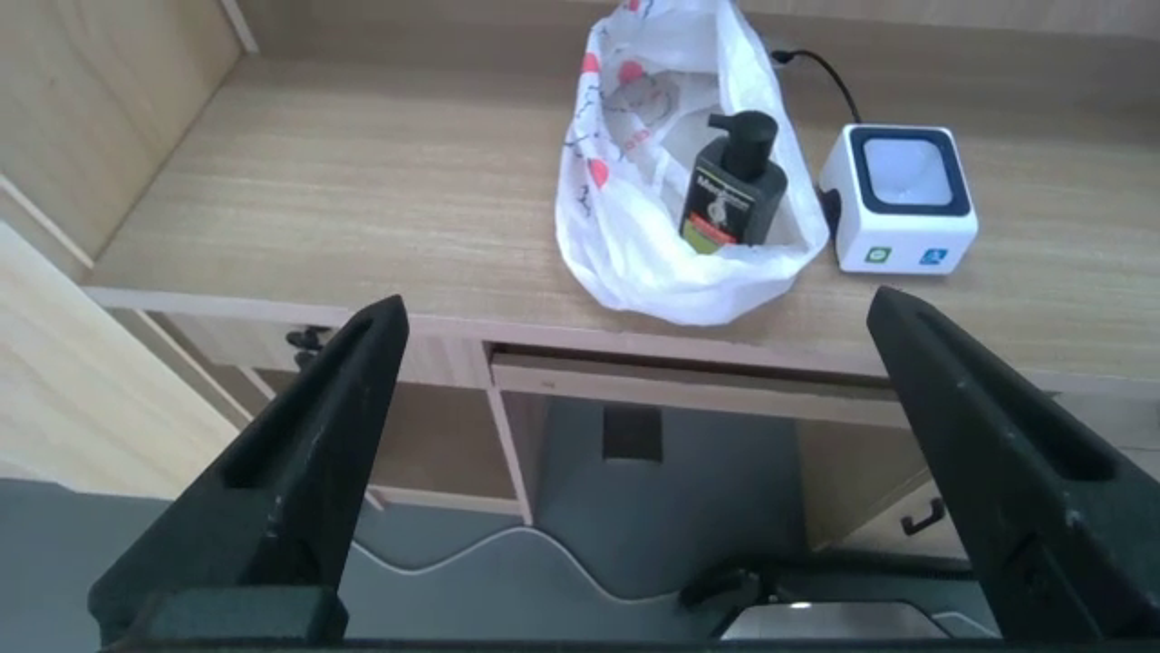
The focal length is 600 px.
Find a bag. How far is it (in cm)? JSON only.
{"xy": [675, 69], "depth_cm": 59.8}
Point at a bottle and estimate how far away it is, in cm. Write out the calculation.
Location: (738, 182)
Edge pixels: (693, 171), (779, 197)
Size in pixels = √((779 - 693)² + (197 - 171)²) = 90 px
Real size ≈ 6.4 cm
Distance from the camera = focal length · real size / size in pixels = 600 · 6.4 / 90 = 42.7 cm
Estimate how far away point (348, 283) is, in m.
0.472
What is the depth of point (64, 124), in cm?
44.9
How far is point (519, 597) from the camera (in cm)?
100.7
